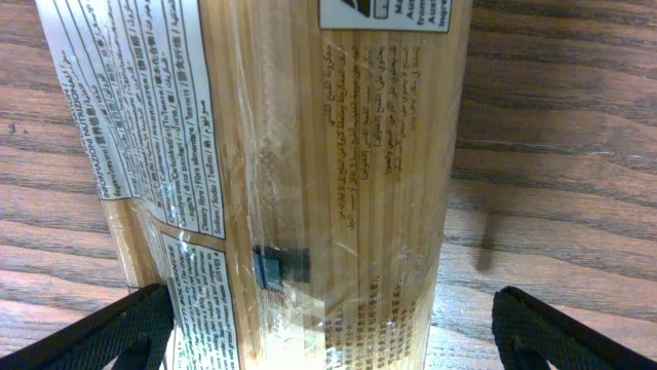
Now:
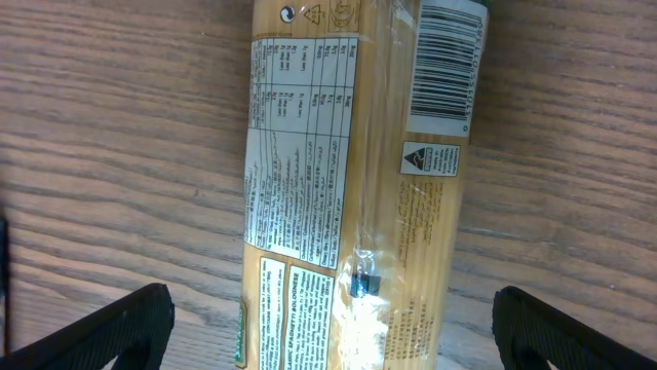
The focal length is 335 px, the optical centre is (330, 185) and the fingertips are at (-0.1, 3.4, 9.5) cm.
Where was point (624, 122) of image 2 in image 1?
out of view
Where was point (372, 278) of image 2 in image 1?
[288, 256]
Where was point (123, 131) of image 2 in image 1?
out of view
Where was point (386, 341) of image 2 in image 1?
[335, 351]
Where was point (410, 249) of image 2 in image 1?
[360, 192]
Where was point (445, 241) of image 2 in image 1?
[430, 170]
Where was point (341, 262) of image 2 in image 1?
[231, 226]
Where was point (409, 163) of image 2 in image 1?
[339, 5]
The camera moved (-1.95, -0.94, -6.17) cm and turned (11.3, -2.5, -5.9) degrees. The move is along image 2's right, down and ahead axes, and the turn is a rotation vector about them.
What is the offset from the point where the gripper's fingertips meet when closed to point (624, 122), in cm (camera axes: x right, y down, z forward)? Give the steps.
Same point in image 1: out of view, so can't triangulate
Depth by eye ≈ 14.1 cm
Right of the camera ≈ 12.6 cm
Down from the camera ≈ -2.7 cm
Offset = (right, down, depth) - fingertips = (12.6, -2.7, 14.1) - (-0.1, 3.4, 9.5) = (12.7, -6.1, 4.6) cm
Would the fingertips close on that exact spot? no
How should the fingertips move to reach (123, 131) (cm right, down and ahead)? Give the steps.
Same point in image 1: out of view, so can't triangulate
Depth by eye ≈ 15.9 cm
Right of the camera ≈ -10.0 cm
Down from the camera ≈ -2.6 cm
Offset = (right, down, depth) - fingertips = (-10.0, -2.6, 15.9) - (-0.1, 3.4, 9.5) = (-9.9, -6.0, 6.4) cm
Would the fingertips close on that exact spot? no
